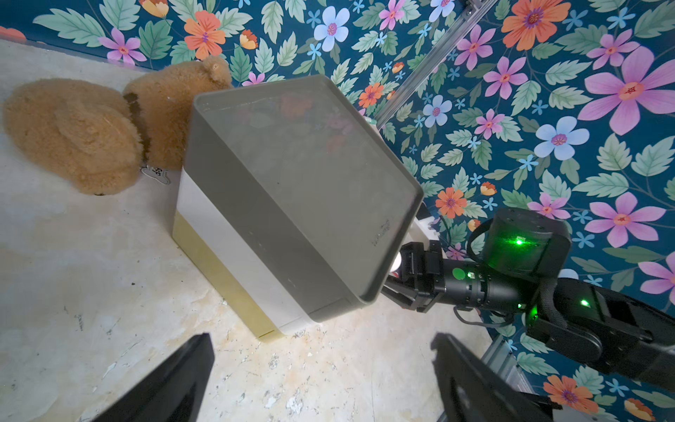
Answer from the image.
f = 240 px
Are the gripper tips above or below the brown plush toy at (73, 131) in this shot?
below
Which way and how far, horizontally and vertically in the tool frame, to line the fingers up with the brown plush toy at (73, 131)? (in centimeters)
24 centimeters left, 5 centimeters up
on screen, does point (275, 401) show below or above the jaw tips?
below
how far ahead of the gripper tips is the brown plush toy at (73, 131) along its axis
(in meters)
0.17 meters
